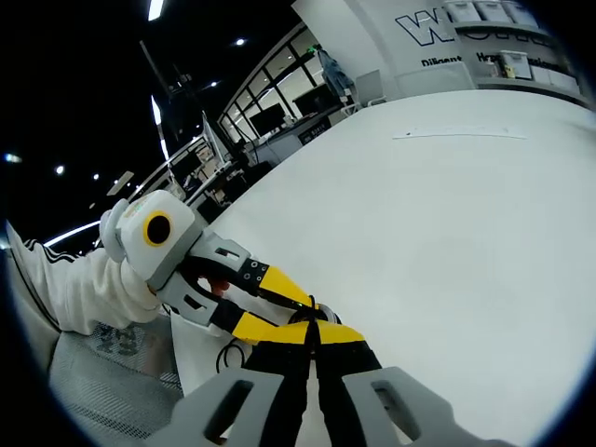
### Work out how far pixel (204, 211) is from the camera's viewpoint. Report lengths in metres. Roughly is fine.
3.7

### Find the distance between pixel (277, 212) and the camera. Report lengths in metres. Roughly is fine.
0.4

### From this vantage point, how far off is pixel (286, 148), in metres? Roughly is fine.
2.2

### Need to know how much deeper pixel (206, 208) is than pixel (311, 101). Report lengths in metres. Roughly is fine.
0.8

